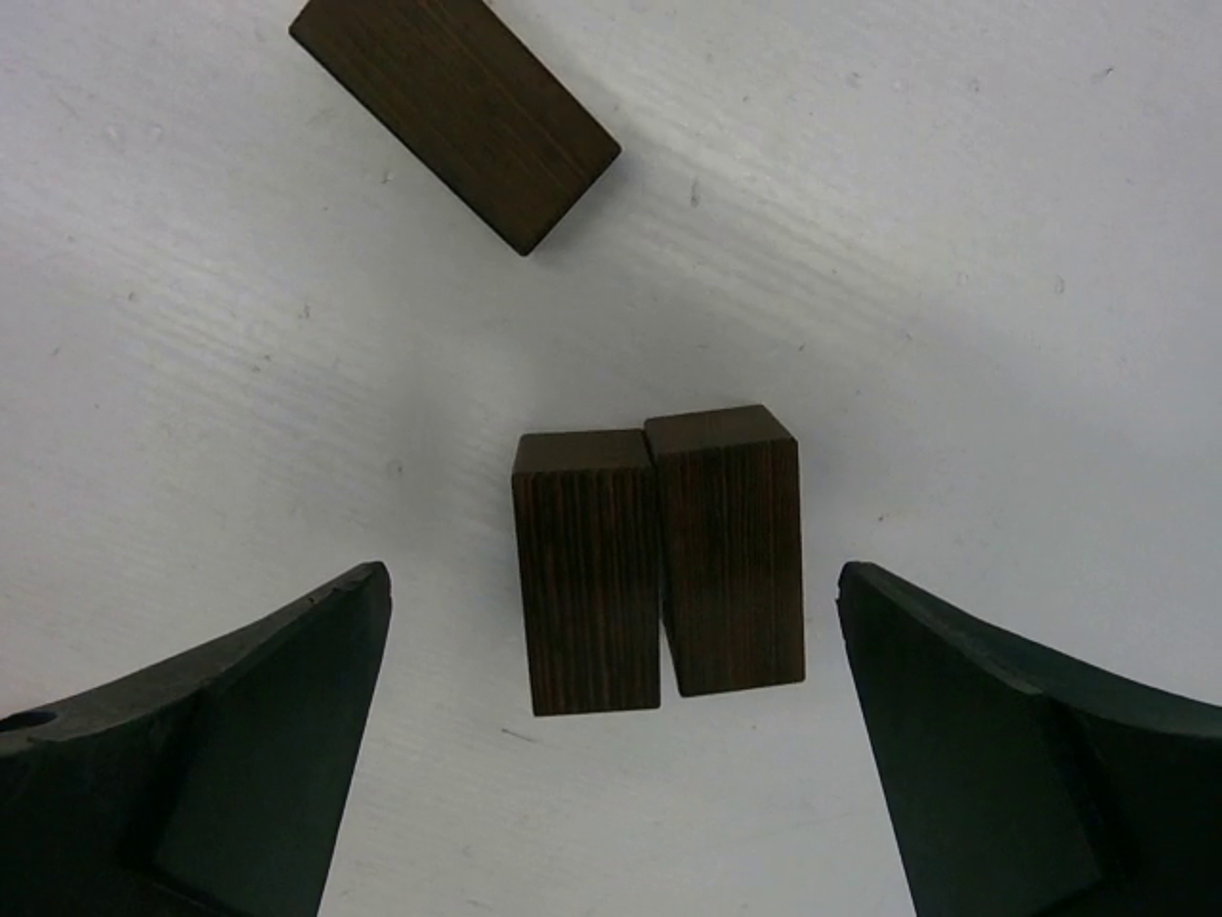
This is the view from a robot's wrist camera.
The actual length of the longer dark block seen at (728, 463) is close to 6 cm.
To fit around the longer dark block seen at (728, 463), the fingers should spread 3 cm.
